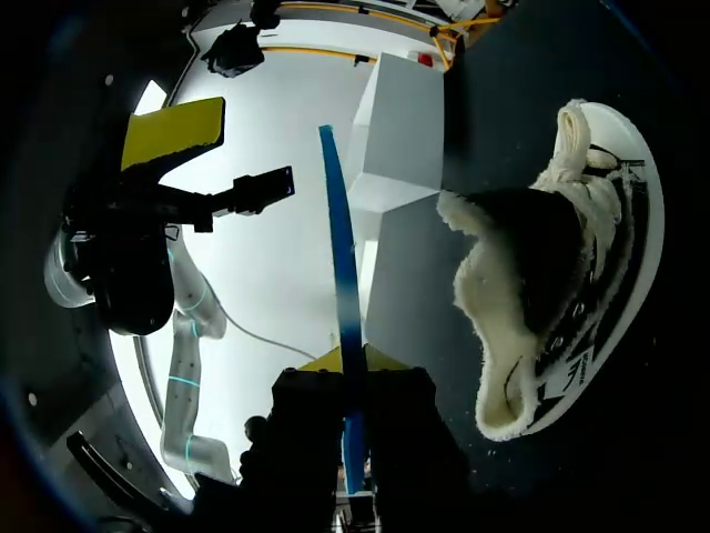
### What's the camera depth reading for the spot at pixel (257, 255), in metres? Number only.
1.5

### Assess if the spot at pixel (487, 182) is at a larger distance from the camera than the spot at pixel (215, 158). (yes/no)
no

### Where along the depth axis is the spot at pixel (255, 249), counting from the camera, in metres? Number only.
1.5

